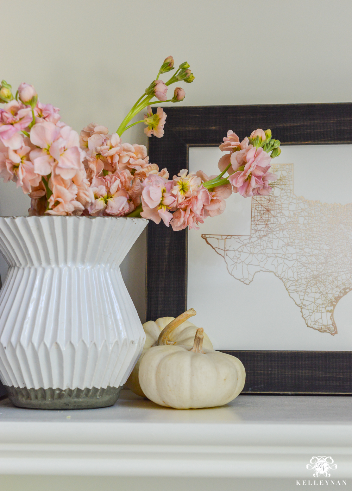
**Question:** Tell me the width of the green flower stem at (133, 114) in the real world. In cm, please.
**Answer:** approximately 0.6 cm

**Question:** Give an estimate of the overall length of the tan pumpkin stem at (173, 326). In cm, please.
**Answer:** approximately 4.5 cm

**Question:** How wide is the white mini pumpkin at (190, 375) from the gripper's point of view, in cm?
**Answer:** approximately 8.2 cm

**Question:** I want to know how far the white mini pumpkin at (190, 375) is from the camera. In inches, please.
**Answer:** approximately 19.1 in

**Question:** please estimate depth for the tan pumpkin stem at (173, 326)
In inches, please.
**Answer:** approximately 21.4 in

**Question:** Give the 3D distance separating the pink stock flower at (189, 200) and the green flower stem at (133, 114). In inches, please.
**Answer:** approximately 4.2 in

